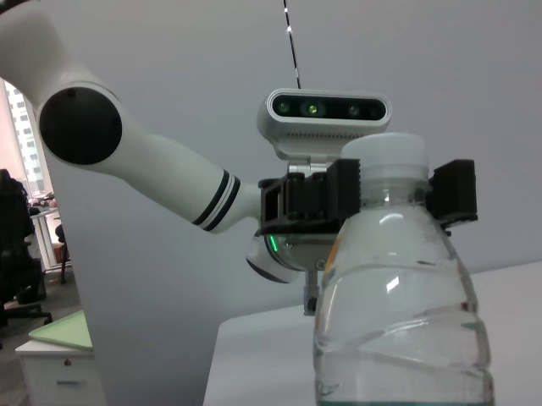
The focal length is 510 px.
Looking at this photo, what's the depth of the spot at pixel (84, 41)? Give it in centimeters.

Around 78.2 cm.

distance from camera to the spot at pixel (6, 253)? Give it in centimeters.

Around 362.0 cm.

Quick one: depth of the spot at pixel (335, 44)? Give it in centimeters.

Around 79.9 cm.

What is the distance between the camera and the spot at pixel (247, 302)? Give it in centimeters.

Around 83.8 cm.

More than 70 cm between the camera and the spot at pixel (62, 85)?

No.

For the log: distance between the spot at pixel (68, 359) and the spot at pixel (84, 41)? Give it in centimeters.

Around 116.9 cm.

